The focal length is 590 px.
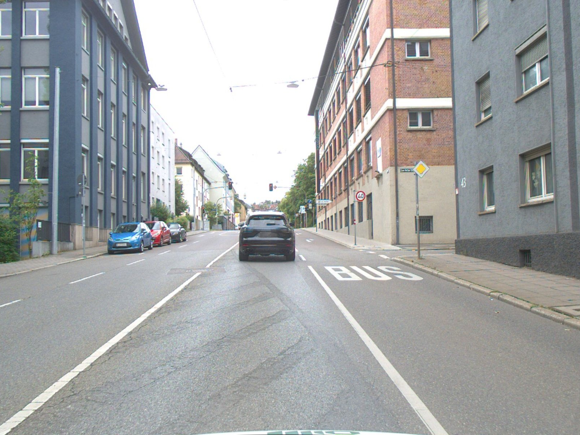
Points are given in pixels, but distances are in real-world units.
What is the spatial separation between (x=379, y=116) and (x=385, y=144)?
2271mm

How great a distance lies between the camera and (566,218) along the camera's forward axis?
13.1 metres

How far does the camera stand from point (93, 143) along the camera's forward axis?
3412 cm

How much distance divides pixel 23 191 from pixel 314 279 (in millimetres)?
22383

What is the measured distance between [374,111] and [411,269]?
21.0 meters

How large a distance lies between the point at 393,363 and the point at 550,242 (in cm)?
900

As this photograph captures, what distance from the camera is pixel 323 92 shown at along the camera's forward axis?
6817 cm

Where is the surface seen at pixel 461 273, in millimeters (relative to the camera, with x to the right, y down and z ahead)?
(4184, 1300, 14332)

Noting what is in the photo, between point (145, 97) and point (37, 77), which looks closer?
point (37, 77)

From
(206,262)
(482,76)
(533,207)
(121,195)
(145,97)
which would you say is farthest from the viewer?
(145,97)

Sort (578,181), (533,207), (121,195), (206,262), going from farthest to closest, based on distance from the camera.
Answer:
1. (121,195)
2. (206,262)
3. (533,207)
4. (578,181)

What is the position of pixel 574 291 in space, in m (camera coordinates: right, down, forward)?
(5.16, 1.29, 10.70)

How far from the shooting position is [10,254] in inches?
1115

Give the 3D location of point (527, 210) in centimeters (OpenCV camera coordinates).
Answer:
(607, -18, 1501)

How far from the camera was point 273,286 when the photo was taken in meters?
12.9

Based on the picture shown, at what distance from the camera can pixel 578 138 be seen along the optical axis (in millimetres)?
12486

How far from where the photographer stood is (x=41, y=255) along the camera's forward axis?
26.4 metres

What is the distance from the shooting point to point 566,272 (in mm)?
13042

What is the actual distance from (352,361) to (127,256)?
2101cm

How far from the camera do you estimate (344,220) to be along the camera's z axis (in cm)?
5157

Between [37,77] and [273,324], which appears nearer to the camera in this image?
[273,324]

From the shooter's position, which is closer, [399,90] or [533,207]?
[533,207]

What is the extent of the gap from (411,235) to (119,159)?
20.8 m
